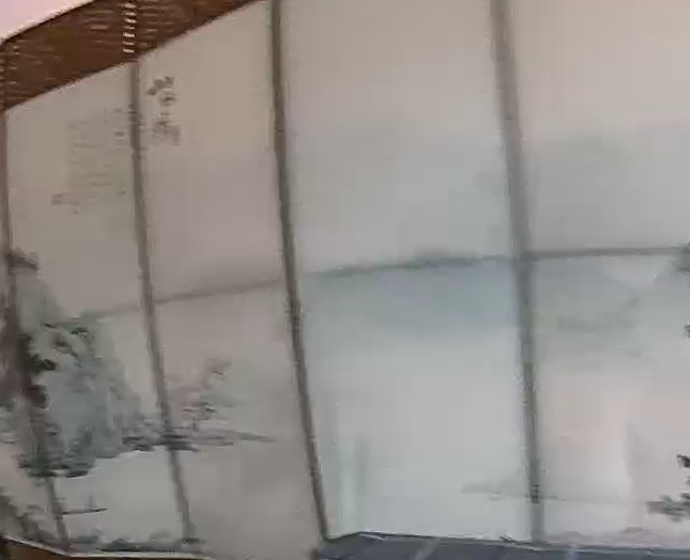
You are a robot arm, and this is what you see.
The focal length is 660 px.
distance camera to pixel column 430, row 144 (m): 1.39
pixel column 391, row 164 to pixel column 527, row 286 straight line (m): 0.40
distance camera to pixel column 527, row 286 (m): 1.31
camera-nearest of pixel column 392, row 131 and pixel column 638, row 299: pixel column 638, row 299
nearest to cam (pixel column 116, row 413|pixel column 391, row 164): pixel column 391, row 164
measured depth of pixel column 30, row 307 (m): 1.89
